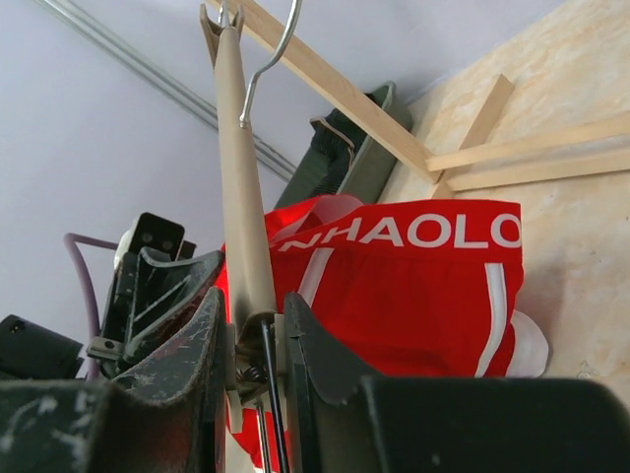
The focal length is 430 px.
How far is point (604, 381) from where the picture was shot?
0.240 m

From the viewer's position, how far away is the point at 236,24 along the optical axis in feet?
0.837

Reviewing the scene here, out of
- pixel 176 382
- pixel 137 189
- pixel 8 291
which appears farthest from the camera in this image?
pixel 137 189

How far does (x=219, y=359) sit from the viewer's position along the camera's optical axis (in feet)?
0.278

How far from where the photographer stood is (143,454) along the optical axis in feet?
0.121

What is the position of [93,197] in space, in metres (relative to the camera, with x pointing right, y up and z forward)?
(-0.424, 0.074, 0.776)

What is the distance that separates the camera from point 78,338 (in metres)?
0.720

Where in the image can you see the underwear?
(410, 286)

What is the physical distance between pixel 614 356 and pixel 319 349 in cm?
22.4

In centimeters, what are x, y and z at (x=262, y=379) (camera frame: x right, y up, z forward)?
(-1.6, -4.3, 12.6)

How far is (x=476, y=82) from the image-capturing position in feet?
1.847

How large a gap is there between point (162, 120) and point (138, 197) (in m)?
0.179

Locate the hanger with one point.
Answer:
(241, 197)

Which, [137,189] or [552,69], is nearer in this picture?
[552,69]

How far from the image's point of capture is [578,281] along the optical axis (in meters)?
0.286

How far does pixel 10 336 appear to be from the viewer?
276 millimetres

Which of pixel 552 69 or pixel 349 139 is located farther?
pixel 349 139

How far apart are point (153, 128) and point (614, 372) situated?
2.791 feet

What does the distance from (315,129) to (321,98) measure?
0.242ft
